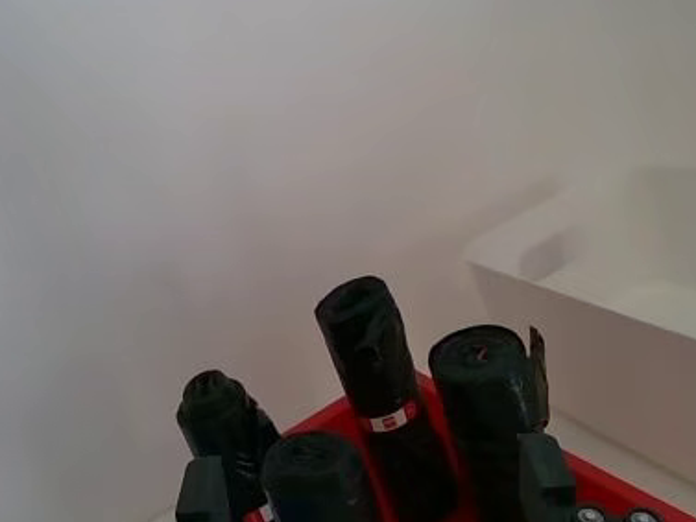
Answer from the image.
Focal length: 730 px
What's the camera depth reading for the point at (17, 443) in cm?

48.4 centimeters

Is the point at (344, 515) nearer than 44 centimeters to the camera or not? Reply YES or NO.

YES

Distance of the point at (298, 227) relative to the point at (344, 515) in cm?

30.2 centimeters

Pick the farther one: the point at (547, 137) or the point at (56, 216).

the point at (547, 137)

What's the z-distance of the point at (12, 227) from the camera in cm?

45.6 centimeters

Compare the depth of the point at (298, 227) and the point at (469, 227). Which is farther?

the point at (469, 227)

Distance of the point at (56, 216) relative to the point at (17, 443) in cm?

15.4 centimeters

